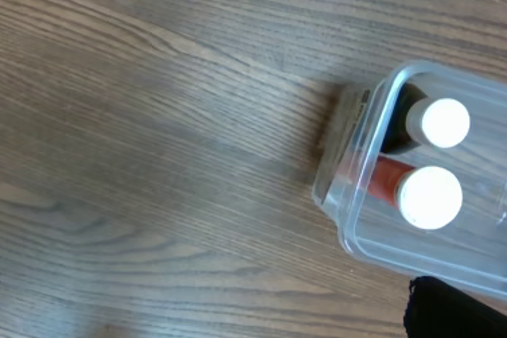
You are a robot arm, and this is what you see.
Based on the image, is the white cap located at <429, 197> more than 2 cm across? (yes/no) Answer: Yes
With the gripper camera fixed, should the white cap located at <429, 197> be shifted right or left to centre it horizontally? Answer: Left
